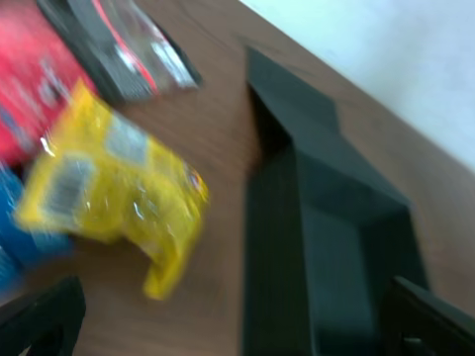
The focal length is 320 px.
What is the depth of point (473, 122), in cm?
77.8
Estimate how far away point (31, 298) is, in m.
0.075
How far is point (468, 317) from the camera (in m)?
0.068
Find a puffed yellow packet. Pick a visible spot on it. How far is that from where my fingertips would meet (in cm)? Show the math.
Where the fingertips would meet: pixel (225, 292), depth ≈ 9.5 cm
Puffed yellow packet: pixel (113, 188), depth ≈ 21.2 cm
Forward = object depth - fingertip depth = 21.2 - 9.5 = 11.7 cm
Right of the fingertips ≈ -7.5 cm
Down from the fingertips ≈ -2.8 cm
Straight-line distance = √(forward² + right² + down²) = √(11.7² + (-7.5)² + (-2.8)²) = 14.2 cm
